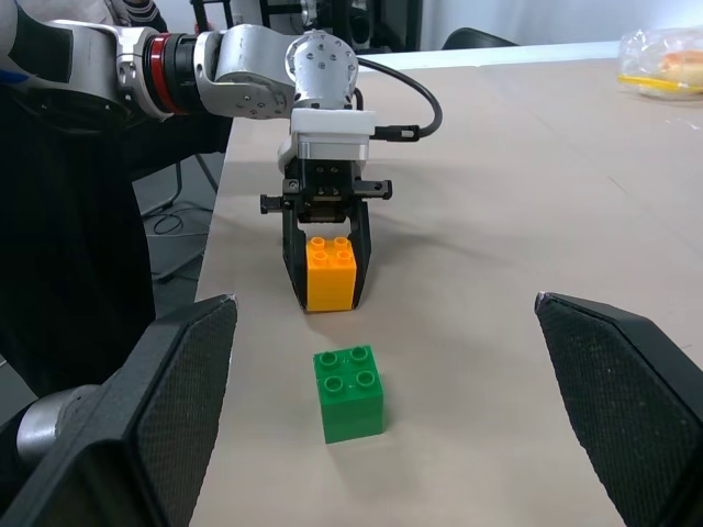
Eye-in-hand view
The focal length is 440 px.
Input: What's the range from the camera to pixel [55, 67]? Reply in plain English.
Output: The estimated depth of pixel [55, 67] from the camera is 30.1 centimeters.
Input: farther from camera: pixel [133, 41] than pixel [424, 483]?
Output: Yep
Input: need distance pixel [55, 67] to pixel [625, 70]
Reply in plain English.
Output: The real-world distance between pixel [55, 67] and pixel [625, 70] is approximately 67.4 centimeters.
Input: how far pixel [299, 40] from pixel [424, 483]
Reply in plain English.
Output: The distance of pixel [299, 40] from pixel [424, 483] is about 30.4 centimeters.
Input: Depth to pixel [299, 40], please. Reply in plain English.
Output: From the lens, pixel [299, 40] is about 32.5 centimeters away.
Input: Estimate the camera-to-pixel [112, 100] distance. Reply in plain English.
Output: The z-distance from the camera to pixel [112, 100] is 32.6 centimeters.
